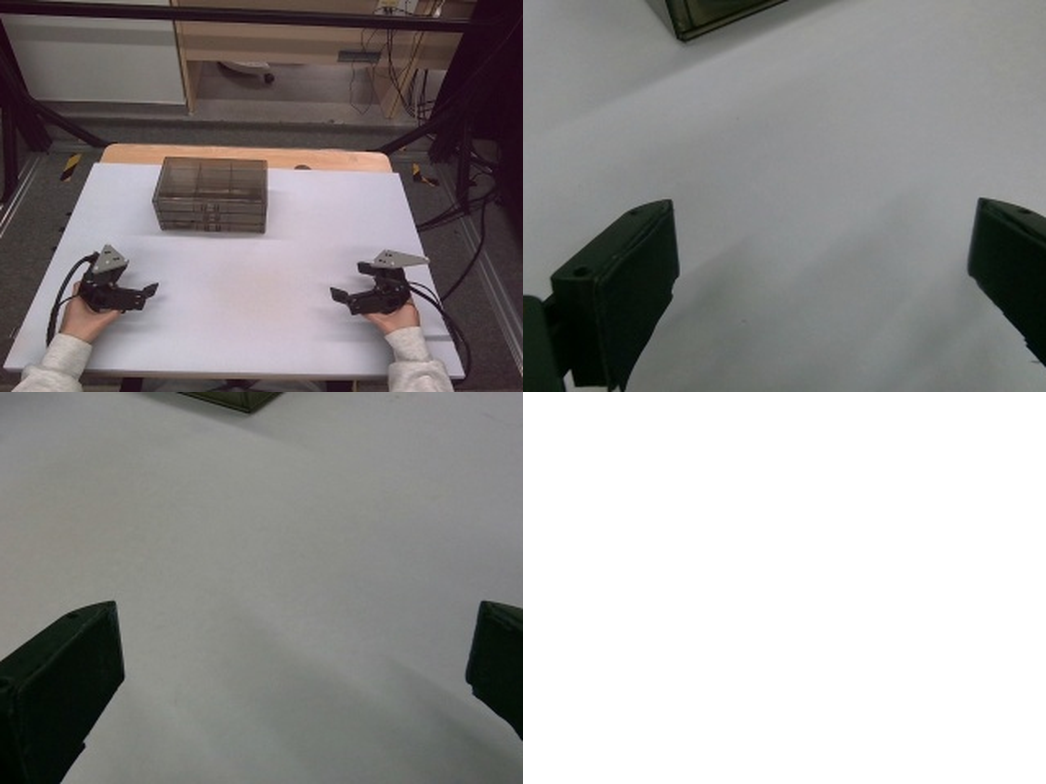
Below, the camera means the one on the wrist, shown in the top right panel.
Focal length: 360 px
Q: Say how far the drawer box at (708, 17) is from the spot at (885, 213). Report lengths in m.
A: 0.127
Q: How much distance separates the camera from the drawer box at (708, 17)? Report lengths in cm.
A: 17.3
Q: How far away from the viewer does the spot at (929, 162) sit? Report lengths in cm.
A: 14.2
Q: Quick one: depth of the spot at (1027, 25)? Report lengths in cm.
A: 18.2
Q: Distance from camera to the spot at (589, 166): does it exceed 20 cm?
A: no
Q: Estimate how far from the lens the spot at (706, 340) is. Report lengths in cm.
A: 11.1
